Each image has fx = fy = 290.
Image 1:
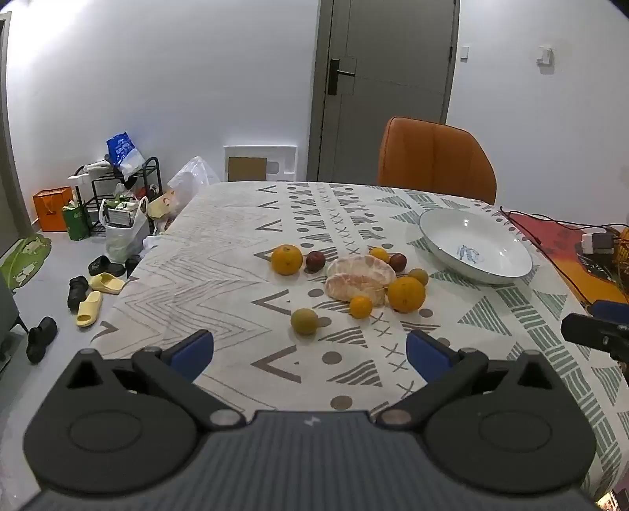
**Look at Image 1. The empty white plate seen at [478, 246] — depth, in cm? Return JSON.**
{"value_cm": 45.8}

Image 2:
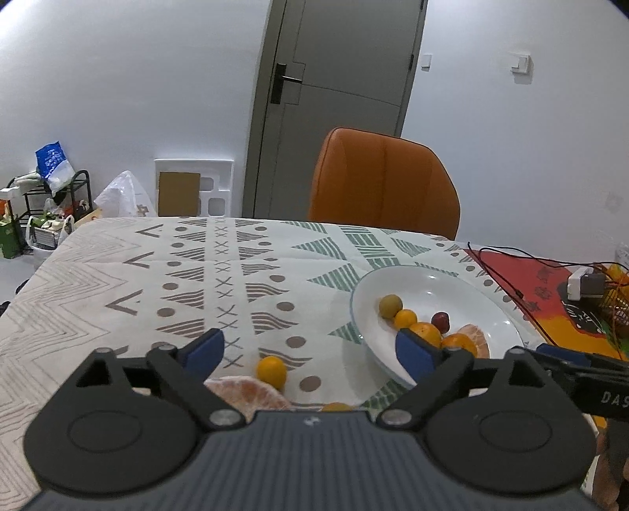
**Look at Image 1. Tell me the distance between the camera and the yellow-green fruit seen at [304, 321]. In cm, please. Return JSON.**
{"value_cm": 28.1}

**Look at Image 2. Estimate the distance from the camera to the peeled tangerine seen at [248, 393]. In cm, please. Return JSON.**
{"value_cm": 19.6}

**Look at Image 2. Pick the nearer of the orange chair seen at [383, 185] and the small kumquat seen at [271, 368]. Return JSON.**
{"value": "small kumquat"}

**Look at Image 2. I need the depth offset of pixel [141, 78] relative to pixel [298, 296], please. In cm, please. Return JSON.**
{"value_cm": 82.9}

